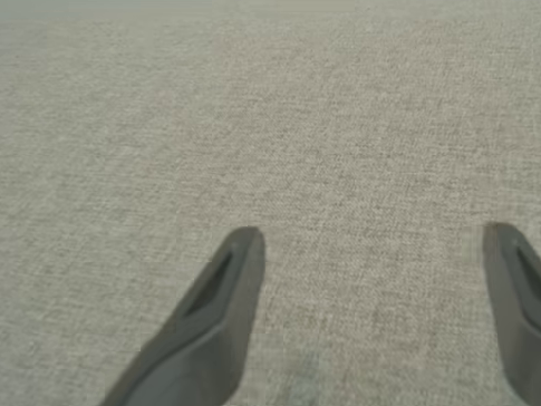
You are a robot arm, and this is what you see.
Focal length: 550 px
- Distance from camera to the spot at pixel x=405, y=240: does it exceed 7 centimeters? Yes or no?
- yes
- Distance from camera to the spot at pixel x=194, y=107: does it exceed 50 centimeters? Yes or no?
- no
- Distance from camera to the spot at pixel x=533, y=158: does it exceed 30 centimeters? Yes or no?
- no
- Distance from camera to the spot at pixel x=467, y=212: does it exceed 7 centimeters? Yes or no?
- yes
- Distance from camera to the spot at pixel x=210, y=365: does it exceed 20 centimeters? Yes or no?
- no
- Distance from camera to the spot at pixel x=533, y=205: does it exceed 40 centimeters? Yes or no?
- no
- If I'm looking through this camera, how far away is the spot at pixel x=99, y=64?
- Around 28.4 centimeters.
